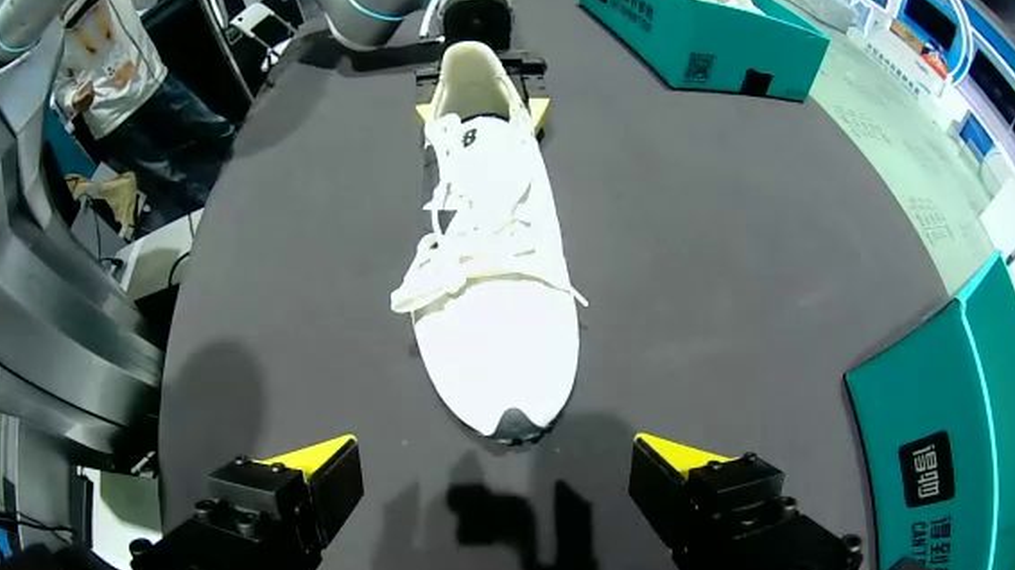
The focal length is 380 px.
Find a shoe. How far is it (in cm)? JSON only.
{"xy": [485, 293], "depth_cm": 20.7}
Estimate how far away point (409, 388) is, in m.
0.250
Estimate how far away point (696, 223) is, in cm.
30.0
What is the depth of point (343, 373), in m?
0.258
